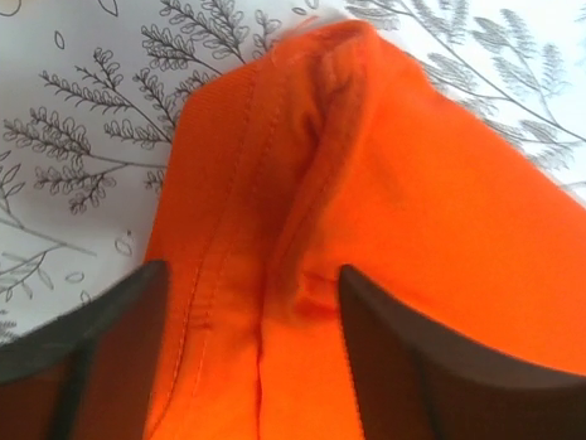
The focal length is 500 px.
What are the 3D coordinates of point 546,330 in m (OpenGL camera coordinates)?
(0.093, -0.041, -0.190)

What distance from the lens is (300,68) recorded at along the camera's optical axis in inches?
5.29

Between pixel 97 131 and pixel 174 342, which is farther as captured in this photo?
pixel 174 342

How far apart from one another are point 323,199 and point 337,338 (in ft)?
0.18

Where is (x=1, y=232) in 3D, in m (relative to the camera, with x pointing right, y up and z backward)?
(-0.094, -0.004, -0.152)

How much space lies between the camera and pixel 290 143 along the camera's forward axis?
0.14 metres

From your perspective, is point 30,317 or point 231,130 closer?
point 231,130

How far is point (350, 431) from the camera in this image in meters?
0.20

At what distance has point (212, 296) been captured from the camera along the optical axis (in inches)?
6.42

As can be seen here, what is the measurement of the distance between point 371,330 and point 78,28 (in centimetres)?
10.9

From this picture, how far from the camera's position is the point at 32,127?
0.14 metres

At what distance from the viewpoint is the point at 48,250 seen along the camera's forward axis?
0.515 ft

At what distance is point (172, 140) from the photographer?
147 mm

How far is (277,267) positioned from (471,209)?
0.213 feet

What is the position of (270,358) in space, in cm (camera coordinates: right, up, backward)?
(-0.8, -4.9, -17.6)

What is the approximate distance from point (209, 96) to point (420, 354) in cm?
9.3

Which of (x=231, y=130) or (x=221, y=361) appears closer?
(x=231, y=130)

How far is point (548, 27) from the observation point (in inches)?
5.89

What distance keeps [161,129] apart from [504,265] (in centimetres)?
12.2

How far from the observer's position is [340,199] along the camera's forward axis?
0.15 meters

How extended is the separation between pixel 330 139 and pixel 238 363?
3.44 inches
